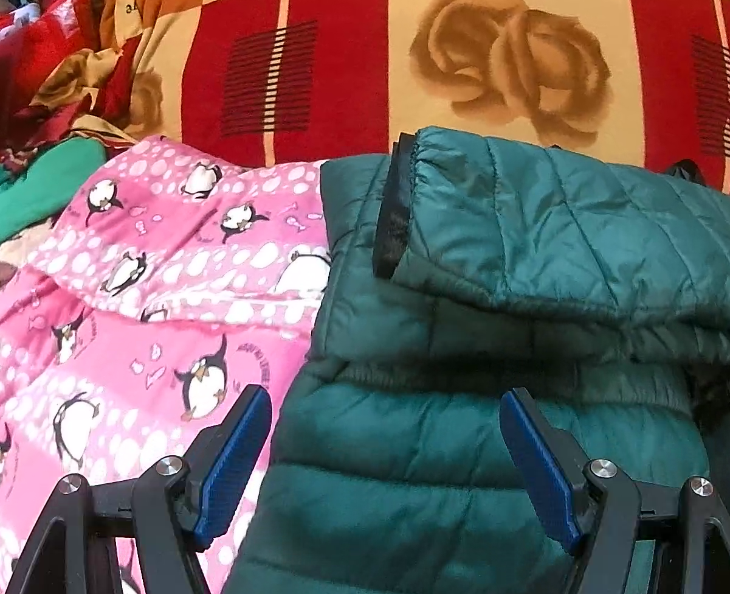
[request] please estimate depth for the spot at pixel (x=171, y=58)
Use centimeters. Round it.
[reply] 38 cm from the camera.
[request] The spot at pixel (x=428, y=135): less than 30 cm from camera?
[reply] Yep.
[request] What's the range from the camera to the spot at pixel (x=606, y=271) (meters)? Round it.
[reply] 0.14 m or so.
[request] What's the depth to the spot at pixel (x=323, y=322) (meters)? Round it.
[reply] I'd estimate 0.17 m.
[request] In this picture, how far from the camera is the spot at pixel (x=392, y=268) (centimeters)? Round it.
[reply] Estimated at 17 cm.
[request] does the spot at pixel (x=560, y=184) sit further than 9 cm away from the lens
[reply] Yep.
